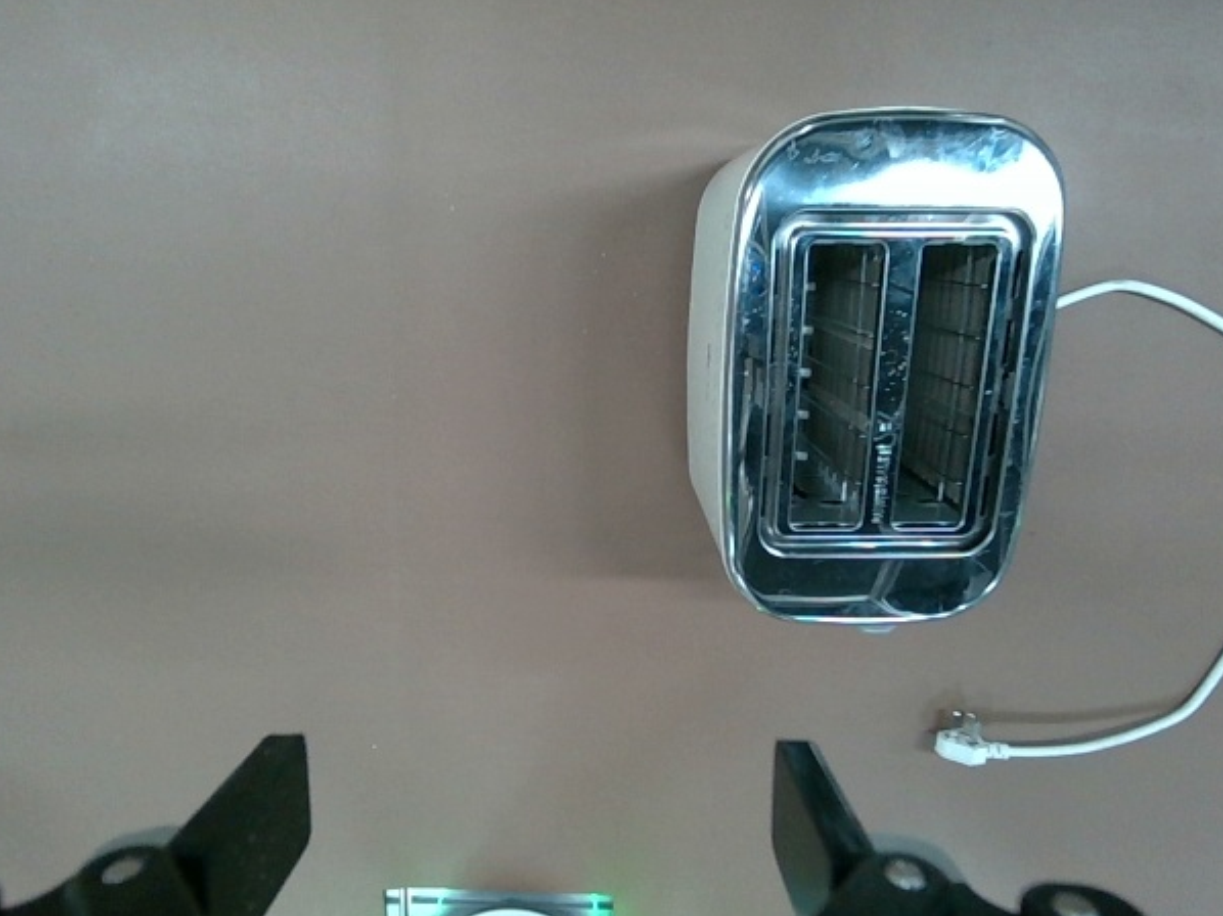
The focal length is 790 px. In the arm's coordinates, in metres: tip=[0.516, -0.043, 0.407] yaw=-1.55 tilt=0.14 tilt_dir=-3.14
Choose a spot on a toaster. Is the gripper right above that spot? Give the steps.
Toaster: at (880, 446)
Going straight down, the gripper lands at: (579, 407)
Error right in the image: about 0.147 m
Error up in the image: about 0.012 m (as if seen from straight overhead; perspective puts the point's pixel below the landing spot)
Image right, in the arm's axes = (cos(yaw), sin(yaw)) = (cos(-1.55), sin(-1.55)) = (0.021, -1.000)
Image up, in the arm's axes = (-sin(yaw), cos(yaw)) = (1.000, 0.021)
Move = error right * image right + error up * image up = 0.147 * (0.021, -1.000) + 0.012 * (1.000, 0.021) = (0.015, -0.147) m
Target = tip + move = (0.516, -0.043) + (0.015, -0.147) = (0.531, -0.190) m
Length of the move = sqrt(0.015^2 + (-0.147)^2) = 0.148 m
Lined up (within 0.02 m)? 0.148 >= 0.02, so no
